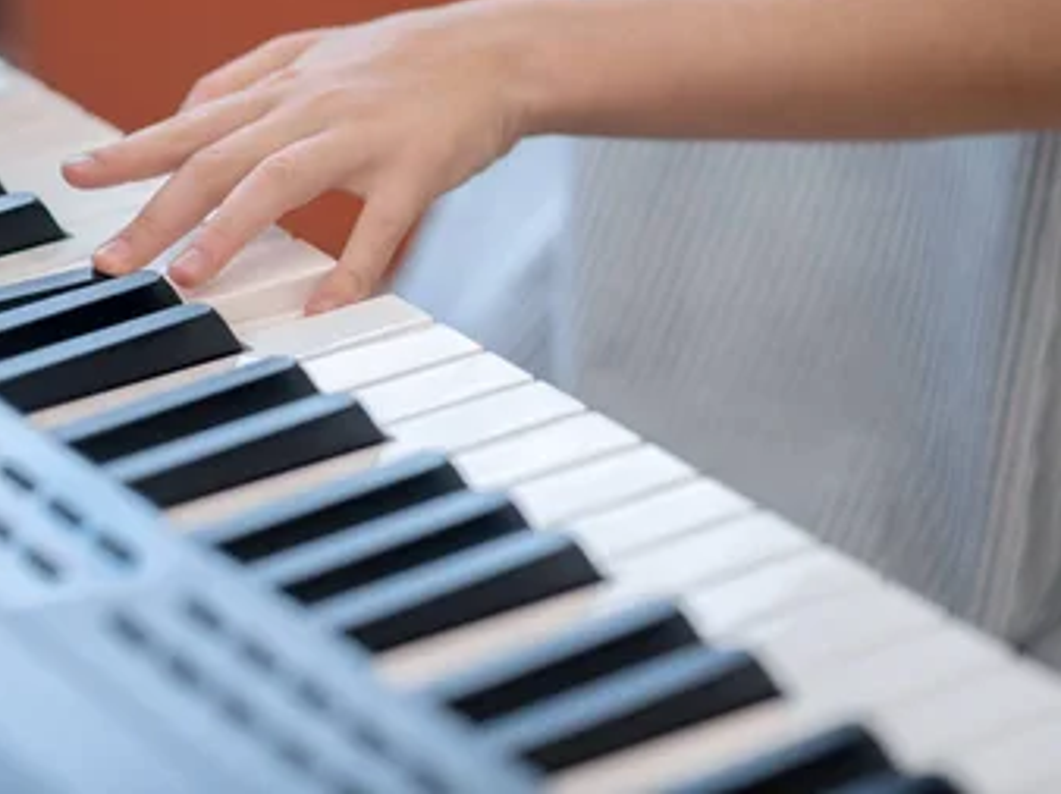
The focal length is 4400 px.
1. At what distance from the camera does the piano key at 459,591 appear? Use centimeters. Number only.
133.6
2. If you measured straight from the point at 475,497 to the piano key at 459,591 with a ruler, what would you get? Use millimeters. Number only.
52
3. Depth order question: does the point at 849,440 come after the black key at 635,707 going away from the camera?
yes
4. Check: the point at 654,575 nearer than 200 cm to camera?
yes
